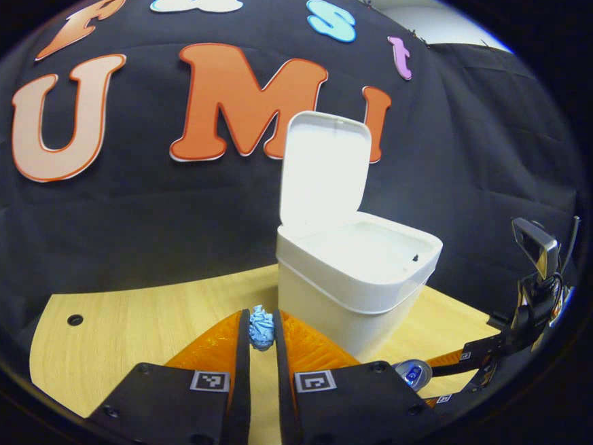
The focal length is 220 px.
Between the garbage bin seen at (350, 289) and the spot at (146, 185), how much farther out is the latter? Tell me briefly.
The spot at (146, 185) sits 13.9 cm further back.
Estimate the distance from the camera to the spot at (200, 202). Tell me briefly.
Roughly 45.2 cm from the viewpoint.
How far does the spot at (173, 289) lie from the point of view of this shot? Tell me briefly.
53.1 cm.
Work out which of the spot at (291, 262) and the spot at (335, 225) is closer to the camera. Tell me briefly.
the spot at (291, 262)
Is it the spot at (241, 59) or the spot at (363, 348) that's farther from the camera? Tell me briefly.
My answer is the spot at (241, 59).
